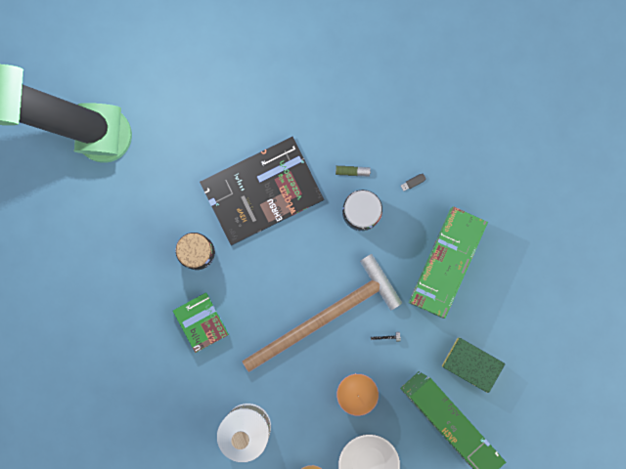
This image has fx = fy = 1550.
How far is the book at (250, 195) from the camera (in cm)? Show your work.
True size ≈ 19.4 cm
Endpoints: (215, 213), (308, 168)
Size in pixels = √((308 − 215)² + (213 − 168)²) = 103 px
Distance = focal length × true size / size in pixels = 1550 × 19.4 / 103 = 291.9 cm
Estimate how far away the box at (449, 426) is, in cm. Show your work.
True size ≈ 4.8 cm
Endpoints: (442, 434), (463, 415)
Size in pixels = √((463 − 442)² + (434 − 415)²) = 28 px
Distance = focal length × true size / size in pixels = 1550 × 4.8 / 28 = 265.7 cm
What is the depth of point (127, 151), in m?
2.959
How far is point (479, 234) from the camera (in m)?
2.887
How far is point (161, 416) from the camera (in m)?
2.935
